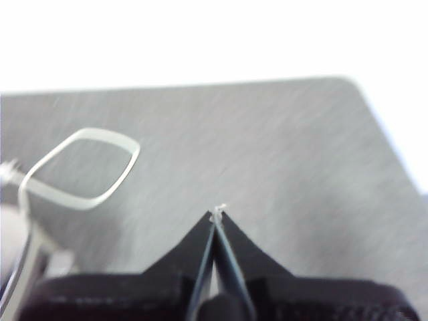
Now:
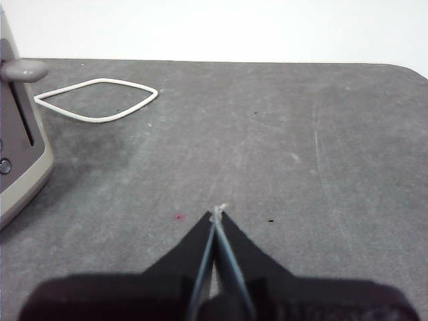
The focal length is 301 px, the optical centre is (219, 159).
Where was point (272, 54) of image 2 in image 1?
[236, 73]
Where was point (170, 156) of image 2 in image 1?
[164, 239]
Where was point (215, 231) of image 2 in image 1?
on the gripper
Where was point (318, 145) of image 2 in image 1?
[274, 210]
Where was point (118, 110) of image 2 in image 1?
[109, 179]
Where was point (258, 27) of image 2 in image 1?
[221, 52]
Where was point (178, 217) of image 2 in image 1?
hidden
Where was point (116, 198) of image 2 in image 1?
hidden
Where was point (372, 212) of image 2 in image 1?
hidden
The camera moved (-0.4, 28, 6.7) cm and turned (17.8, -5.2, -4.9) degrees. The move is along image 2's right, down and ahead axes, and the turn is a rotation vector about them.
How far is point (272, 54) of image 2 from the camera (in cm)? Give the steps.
Same point in image 1: (236, 73)
Lens distortion: small
Without the rotation = (236, 73) rotated by (-17.8, 5.2, 4.9) degrees = (266, 171)
Disparity in y = 171 - 54 = 117 px
Pixels from centre = 171 - 159 = 12 px
Depth = (focal length · move down - pixels from centre · move ahead) / disparity = (301 · 28 - 12 · 6.7) / 117 = (8428 - 80.4) / 117 = 8347.6 / 117 = 71.3 cm
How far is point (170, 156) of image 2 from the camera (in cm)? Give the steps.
Same point in image 1: (164, 239)
Lens distortion: small
Without the rotation = (164, 239) rotated by (-17.8, 5.2, 4.9) degrees = (174, 345)
Disparity in y = 345 - 156 = 189 px
Pixels from centre = 345 - 159 = 186 px
Depth = (focal length · move down - pixels from centre · move ahead) / disparity = (301 · 28 - 186 · 6.7) / 189 = (8428 - 1246.2) / 189 = 7181.8 / 189 = 38.0 cm
